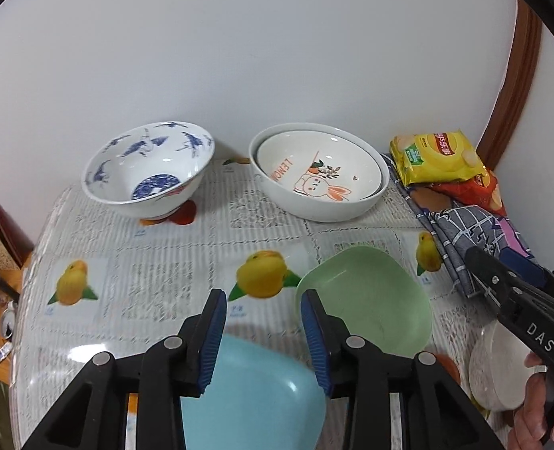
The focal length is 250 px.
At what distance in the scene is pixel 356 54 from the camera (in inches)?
12.20

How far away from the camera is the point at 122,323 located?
208 mm

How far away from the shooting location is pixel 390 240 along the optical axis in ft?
1.044

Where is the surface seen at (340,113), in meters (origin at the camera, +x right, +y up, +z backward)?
(0.112, 0.195, -0.391)

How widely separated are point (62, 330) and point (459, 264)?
20.36 inches

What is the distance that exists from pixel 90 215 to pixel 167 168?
0.474 feet

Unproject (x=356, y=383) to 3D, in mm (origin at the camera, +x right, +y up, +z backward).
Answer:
(24, -46, -59)

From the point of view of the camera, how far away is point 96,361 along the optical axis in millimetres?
55

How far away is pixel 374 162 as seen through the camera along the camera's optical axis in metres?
0.341

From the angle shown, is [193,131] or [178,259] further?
[193,131]

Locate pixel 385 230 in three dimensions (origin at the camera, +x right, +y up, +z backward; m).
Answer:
(0.154, -0.007, -0.327)

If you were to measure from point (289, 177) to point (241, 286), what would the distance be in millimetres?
188

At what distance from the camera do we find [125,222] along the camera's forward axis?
29.7cm

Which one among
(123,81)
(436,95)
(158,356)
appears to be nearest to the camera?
(158,356)

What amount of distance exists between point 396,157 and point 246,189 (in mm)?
278

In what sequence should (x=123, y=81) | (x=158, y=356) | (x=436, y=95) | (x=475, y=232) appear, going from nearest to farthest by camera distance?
(x=158, y=356), (x=123, y=81), (x=475, y=232), (x=436, y=95)

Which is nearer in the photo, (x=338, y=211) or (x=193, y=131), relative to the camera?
(x=338, y=211)

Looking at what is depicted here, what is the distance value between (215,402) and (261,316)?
99 millimetres

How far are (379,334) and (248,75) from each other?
1.257 feet

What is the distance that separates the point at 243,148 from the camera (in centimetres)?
40.4

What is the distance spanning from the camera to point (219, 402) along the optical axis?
16.7 cm

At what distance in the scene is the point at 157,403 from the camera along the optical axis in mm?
46

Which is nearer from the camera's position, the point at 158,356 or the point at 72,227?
the point at 158,356
